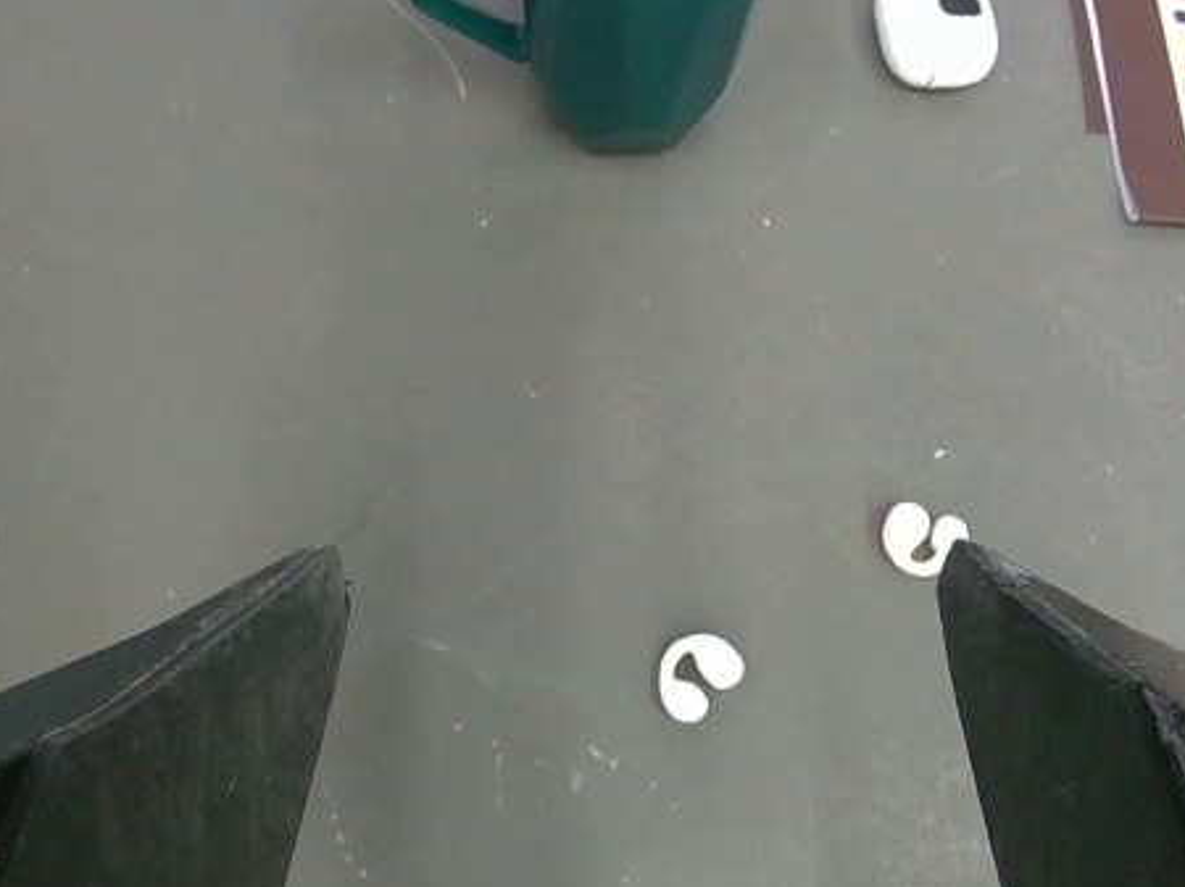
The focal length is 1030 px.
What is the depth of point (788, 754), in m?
0.32
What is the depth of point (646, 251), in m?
0.38
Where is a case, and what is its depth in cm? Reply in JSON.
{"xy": [933, 25], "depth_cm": 39.9}
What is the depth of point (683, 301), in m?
0.37
